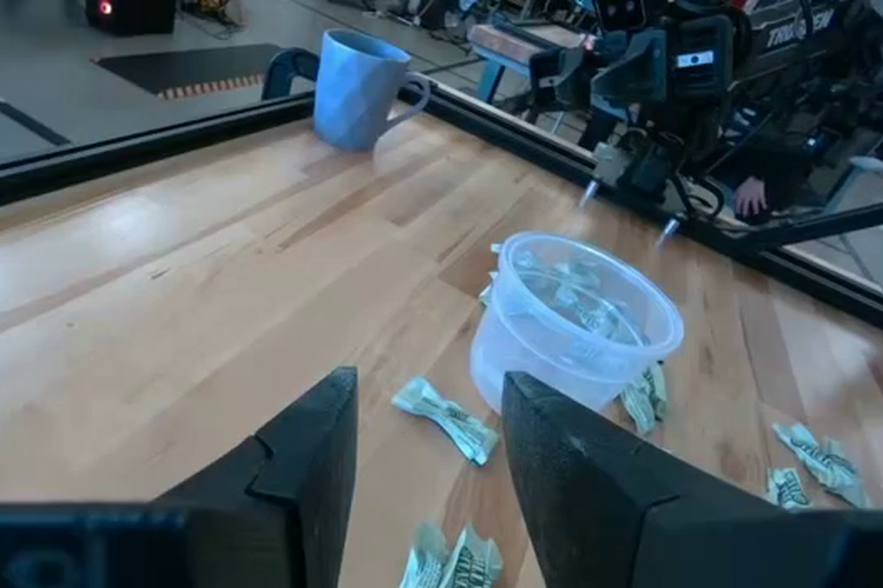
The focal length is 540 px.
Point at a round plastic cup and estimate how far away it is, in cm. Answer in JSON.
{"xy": [546, 319], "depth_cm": 28.7}
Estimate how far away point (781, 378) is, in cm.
45.9
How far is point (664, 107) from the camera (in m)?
0.611
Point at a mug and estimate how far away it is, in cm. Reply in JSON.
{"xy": [363, 74], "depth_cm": 51.6}
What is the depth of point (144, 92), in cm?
277.1
